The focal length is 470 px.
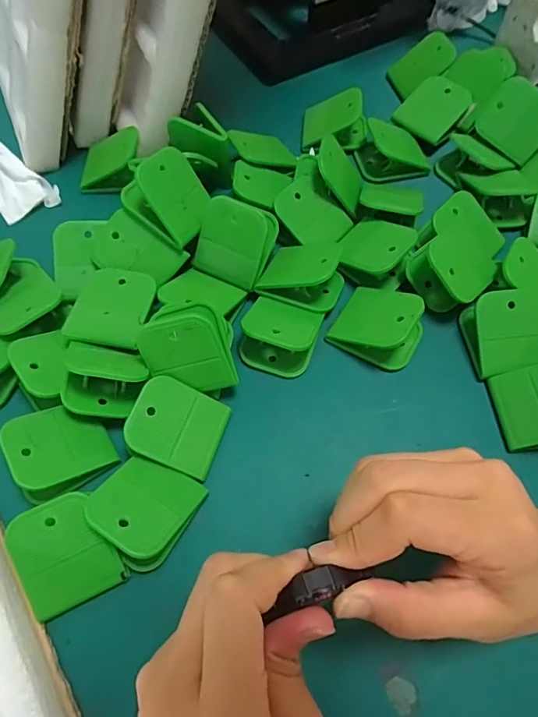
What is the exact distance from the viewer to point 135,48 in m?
0.354

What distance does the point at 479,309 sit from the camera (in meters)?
0.300

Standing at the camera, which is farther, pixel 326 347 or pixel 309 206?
pixel 309 206

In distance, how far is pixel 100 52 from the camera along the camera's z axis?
1.135ft

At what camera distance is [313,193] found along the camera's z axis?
350 millimetres

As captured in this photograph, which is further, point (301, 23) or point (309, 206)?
point (301, 23)

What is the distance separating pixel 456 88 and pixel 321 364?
27.5cm

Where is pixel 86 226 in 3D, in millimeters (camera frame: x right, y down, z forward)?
(-128, -92, 327)

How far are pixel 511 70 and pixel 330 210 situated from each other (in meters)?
0.222

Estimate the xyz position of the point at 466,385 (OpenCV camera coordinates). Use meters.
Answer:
(0.130, 0.018, 0.309)

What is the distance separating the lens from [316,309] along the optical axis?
1.045ft

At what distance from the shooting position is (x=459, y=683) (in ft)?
0.762

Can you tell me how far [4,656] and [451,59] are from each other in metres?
0.516

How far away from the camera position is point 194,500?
0.861ft

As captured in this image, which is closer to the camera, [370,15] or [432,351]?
[432,351]

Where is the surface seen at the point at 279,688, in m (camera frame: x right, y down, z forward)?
(0.004, 0.117, 0.166)

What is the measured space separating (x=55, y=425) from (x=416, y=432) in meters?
0.218

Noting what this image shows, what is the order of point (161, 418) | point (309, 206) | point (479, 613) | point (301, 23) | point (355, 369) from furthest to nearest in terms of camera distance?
point (301, 23), point (309, 206), point (355, 369), point (161, 418), point (479, 613)

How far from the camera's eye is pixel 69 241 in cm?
32.3

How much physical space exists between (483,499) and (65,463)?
0.711 ft

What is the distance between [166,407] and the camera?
0.900 feet

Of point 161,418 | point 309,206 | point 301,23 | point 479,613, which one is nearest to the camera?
point 479,613

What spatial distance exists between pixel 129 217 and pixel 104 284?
1.92 inches
